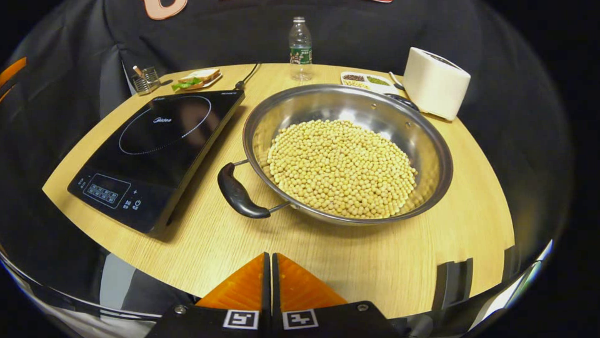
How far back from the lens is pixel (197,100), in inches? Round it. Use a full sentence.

From where the picture was taken, pixel (197,100) is about 14 in away.

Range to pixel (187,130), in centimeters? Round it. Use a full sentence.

Pixel (187,130) is at a depth of 28 cm.

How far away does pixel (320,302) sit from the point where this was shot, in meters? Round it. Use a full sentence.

Measured from the camera, pixel (320,302) is 0.09 m away.

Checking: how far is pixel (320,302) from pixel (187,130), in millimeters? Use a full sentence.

The real-world distance between pixel (320,302) and pixel (187,130) is approximately 317 mm.

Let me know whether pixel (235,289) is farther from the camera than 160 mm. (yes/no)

no

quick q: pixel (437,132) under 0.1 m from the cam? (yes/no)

no

